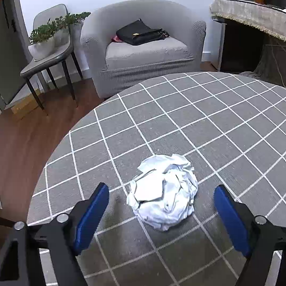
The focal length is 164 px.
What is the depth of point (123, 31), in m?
0.967
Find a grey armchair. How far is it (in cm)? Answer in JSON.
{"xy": [143, 46], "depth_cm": 85.9}
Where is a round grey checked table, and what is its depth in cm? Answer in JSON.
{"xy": [215, 115], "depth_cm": 19.7}
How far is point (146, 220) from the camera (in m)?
0.101
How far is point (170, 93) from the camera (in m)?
0.229
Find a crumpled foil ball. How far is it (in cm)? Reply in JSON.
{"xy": [164, 195], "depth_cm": 10.0}
